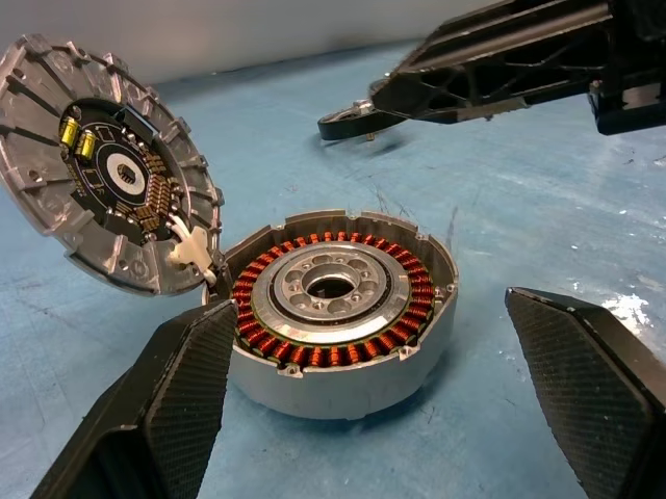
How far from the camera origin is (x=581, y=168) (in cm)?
28.3

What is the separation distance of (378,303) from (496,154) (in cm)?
21.2

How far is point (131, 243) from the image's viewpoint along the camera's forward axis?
0.122 m

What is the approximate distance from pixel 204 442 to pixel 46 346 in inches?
4.79

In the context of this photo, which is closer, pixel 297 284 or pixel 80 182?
pixel 80 182

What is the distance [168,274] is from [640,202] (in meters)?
0.270

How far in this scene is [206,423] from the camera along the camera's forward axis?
0.272 feet

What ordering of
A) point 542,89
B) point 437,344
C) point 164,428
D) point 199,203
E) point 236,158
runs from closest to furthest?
point 164,428 < point 542,89 < point 437,344 < point 199,203 < point 236,158

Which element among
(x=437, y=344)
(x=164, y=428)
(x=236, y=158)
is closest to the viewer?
(x=164, y=428)

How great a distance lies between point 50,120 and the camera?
0.109 meters

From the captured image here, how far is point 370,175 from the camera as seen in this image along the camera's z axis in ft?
0.909

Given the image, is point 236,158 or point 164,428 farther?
point 236,158

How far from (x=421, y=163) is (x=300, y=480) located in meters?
0.227

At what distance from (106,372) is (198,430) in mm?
95

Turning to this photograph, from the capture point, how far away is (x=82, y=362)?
0.157 m

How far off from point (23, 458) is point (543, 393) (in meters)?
0.152

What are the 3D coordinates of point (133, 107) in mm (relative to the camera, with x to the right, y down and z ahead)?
(-71, -52, 145)

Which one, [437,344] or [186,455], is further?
[437,344]

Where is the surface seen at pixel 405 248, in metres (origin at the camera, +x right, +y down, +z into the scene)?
(0.030, -0.001, 0.172)

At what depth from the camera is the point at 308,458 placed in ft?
0.410

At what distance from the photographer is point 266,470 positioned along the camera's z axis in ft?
0.401

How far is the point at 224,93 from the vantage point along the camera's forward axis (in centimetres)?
43.4

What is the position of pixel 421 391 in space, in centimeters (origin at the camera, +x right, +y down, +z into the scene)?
(3.1, 4.9, 14.3)
